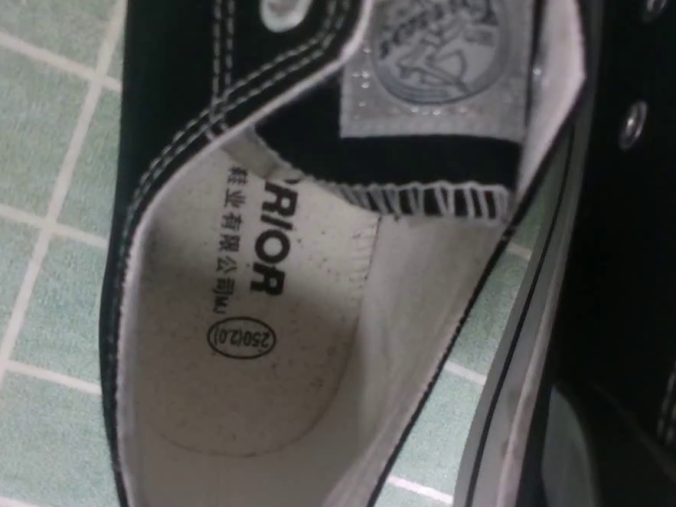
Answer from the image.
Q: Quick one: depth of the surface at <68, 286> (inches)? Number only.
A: 7.2
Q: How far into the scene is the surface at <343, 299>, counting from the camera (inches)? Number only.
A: 7.1
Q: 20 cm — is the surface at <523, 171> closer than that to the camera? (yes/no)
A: yes
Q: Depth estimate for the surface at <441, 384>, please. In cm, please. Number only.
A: 21.0
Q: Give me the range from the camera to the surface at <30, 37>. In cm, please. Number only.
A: 17.0
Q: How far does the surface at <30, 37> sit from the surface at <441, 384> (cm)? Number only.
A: 14.7
